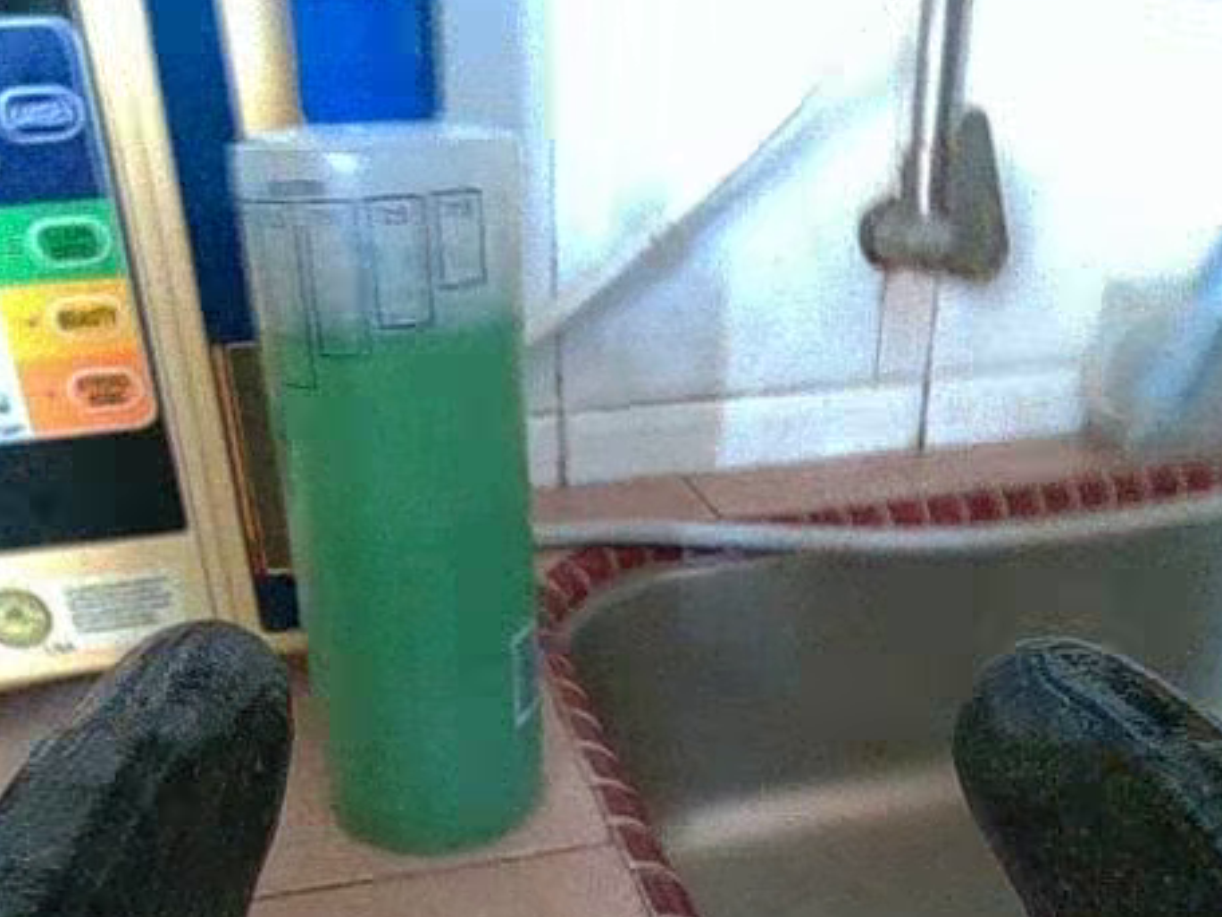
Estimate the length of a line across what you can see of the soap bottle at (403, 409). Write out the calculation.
Actual span ≈ 5.5 cm
Edge pixels: (268, 414), (525, 406)
Apparent span = √((525 − 268)² + (414 − 406)²) = 257 px
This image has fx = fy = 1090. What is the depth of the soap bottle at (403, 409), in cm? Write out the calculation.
Distance from the camera = focal length × actual span ÷ apparent span = 1090 × 5.5 ÷ 257 = 23.3 cm
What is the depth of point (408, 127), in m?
0.212
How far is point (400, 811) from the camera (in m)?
0.268
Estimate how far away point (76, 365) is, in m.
0.274
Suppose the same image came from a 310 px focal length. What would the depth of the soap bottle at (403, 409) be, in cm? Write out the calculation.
Distance from the camera = focal length × actual span ÷ apparent span = 310 × 5.5 ÷ 257 = 6.6 cm
